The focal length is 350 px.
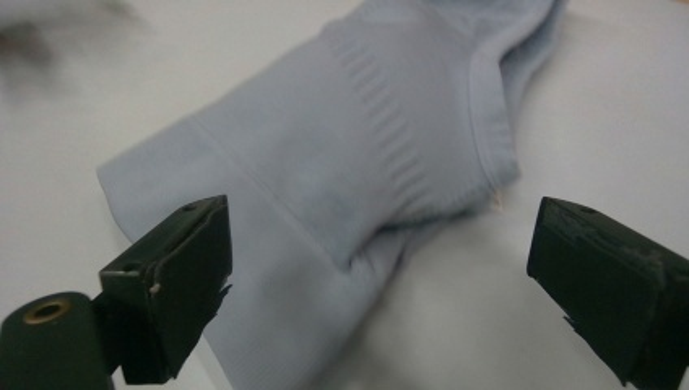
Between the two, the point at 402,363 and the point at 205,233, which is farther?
the point at 402,363

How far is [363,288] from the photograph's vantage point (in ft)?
0.499

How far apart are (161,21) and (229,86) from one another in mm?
140

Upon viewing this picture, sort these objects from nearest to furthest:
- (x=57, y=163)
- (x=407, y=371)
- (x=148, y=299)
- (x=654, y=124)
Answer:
(x=148, y=299) < (x=407, y=371) < (x=654, y=124) < (x=57, y=163)

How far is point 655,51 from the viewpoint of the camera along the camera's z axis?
0.245m

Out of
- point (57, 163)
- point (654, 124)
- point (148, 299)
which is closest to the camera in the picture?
point (148, 299)

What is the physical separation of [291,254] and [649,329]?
0.120 metres

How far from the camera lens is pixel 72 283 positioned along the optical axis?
175 mm

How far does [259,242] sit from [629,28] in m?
0.310

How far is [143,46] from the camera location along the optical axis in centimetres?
30.7

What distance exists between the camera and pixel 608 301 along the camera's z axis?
0.226 ft

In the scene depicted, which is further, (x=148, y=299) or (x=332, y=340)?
(x=332, y=340)

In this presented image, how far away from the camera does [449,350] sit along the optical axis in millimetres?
143

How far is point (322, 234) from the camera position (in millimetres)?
157

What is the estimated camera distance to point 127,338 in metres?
0.063

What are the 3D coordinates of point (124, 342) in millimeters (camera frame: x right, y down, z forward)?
(-40, 27, 63)

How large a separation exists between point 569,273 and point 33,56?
42.6 centimetres

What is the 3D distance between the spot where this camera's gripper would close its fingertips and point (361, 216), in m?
0.044

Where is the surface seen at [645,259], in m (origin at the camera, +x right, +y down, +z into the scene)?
(0.054, 0.012, 0.063)

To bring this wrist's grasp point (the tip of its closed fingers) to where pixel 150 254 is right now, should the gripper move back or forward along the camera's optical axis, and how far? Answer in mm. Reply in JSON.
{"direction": "back", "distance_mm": 47}

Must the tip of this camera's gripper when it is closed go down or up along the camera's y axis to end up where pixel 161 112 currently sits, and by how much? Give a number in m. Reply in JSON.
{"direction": "up", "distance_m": 0.065}

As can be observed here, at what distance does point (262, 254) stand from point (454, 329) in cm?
8.7

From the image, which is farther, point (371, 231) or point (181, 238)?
point (371, 231)

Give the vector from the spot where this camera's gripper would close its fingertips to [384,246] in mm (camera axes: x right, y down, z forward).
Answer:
(10, 17, 51)

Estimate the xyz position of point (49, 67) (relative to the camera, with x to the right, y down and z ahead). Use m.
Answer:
(-0.251, -0.109, 0.300)

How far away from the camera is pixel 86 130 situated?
0.806 feet

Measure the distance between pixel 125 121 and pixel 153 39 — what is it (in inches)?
4.34
